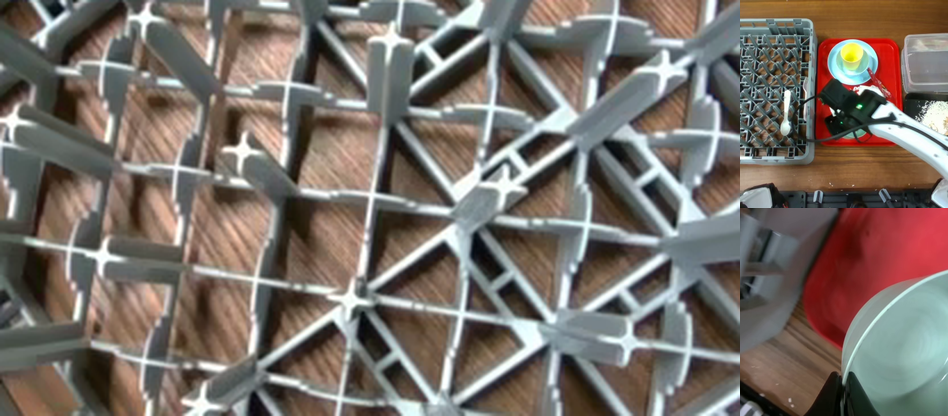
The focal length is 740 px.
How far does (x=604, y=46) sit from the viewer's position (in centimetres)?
28.7

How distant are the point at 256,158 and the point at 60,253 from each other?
4.19 inches

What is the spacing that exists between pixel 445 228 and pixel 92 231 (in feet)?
0.47

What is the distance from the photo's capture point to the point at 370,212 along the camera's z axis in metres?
0.29

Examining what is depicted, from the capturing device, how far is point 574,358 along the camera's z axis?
288 mm

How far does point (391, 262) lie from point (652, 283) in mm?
97

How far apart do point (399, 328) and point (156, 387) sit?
0.329 ft

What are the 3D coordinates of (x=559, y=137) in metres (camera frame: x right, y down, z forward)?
(0.071, -0.027, 0.298)

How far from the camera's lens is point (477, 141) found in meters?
0.30

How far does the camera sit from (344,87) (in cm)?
30.8

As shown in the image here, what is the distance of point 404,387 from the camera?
0.947ft

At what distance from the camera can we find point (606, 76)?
1.000 feet

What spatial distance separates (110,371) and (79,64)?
0.427ft

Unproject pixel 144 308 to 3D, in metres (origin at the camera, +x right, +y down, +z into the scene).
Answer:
(-0.094, 0.042, 0.296)

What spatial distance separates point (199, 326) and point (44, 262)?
73mm

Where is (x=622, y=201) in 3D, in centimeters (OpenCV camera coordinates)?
(9.4, -0.2, 29.8)

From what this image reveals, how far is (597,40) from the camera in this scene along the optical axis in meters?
0.29

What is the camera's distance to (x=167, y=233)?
302 millimetres
